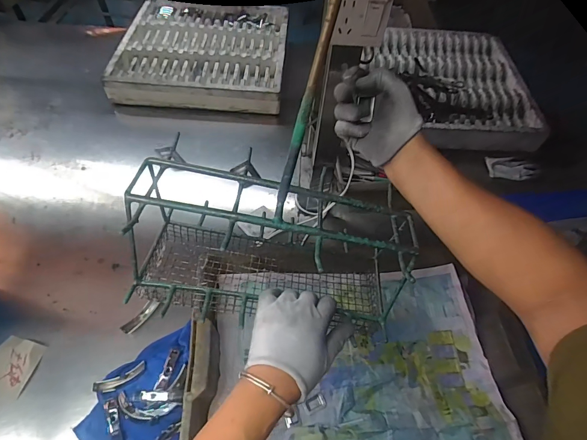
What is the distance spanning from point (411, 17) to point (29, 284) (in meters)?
1.705

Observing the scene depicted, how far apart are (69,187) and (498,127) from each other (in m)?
1.199

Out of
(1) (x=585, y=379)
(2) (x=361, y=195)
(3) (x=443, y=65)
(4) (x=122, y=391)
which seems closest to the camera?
(1) (x=585, y=379)

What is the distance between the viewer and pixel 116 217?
85.1 centimetres

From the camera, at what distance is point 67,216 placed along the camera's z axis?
85.3 centimetres

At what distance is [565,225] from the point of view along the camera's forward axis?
69.3 cm

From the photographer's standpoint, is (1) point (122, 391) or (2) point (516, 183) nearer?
(1) point (122, 391)

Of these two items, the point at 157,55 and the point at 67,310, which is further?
the point at 157,55

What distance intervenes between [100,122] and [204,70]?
36.1 cm

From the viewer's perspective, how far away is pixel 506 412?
601 millimetres

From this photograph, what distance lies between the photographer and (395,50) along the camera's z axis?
1.194 meters

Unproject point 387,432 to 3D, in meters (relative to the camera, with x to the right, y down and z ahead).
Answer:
(0.162, 0.367, 0.591)

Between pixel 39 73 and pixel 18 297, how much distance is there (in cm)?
78.1

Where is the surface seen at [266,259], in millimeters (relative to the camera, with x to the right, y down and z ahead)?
(-41, 59, 514)

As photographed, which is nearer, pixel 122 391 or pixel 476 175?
pixel 122 391

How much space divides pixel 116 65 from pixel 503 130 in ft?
3.828

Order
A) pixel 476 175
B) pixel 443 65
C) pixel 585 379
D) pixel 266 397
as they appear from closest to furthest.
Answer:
pixel 585 379 < pixel 266 397 < pixel 476 175 < pixel 443 65

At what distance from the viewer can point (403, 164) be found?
0.365 m

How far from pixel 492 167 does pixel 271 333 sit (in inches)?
35.16

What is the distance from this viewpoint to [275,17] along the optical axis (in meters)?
1.249

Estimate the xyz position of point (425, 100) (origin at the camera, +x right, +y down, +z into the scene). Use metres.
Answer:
(0.406, -0.369, 1.053)

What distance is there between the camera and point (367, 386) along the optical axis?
651 mm

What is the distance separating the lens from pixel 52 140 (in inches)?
39.13
